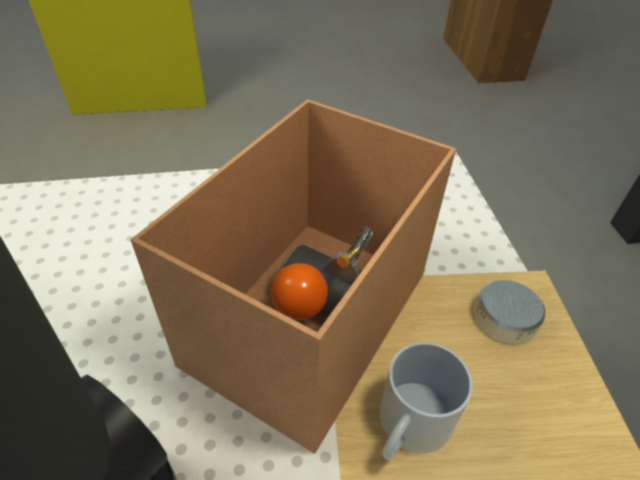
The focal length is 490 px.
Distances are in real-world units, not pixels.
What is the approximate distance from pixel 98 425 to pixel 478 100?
2.416m

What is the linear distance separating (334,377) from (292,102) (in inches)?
81.03

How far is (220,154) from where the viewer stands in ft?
6.706

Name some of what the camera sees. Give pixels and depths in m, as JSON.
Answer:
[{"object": "ball", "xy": [299, 291], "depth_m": 0.545}, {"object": "mug", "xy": [427, 391], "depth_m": 0.577}]

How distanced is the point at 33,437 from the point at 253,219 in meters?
0.380

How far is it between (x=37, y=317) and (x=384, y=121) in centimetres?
214.1

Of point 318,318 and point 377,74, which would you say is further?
point 377,74

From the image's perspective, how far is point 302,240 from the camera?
0.750 metres

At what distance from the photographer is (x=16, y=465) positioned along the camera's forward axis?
0.891ft

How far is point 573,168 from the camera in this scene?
2.033 metres

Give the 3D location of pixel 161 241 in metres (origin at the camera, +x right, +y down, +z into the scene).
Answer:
(-0.153, 0.001, 0.473)

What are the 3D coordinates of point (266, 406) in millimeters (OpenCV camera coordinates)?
(-56, 176, 516)

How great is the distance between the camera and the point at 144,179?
85.1 centimetres

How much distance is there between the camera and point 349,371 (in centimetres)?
51.6

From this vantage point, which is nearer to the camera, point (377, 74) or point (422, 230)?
point (422, 230)

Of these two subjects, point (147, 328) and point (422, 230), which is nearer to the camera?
point (422, 230)

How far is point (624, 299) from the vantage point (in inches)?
60.90

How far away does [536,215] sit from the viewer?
1820mm
